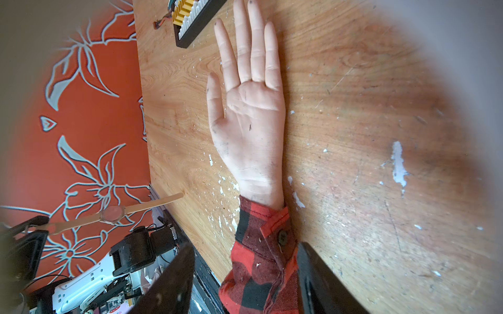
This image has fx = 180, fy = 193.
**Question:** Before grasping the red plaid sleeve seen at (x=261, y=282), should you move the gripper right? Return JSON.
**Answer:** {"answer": true}

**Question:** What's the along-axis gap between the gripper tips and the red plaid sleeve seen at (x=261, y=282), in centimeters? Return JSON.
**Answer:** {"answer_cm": 3.9}

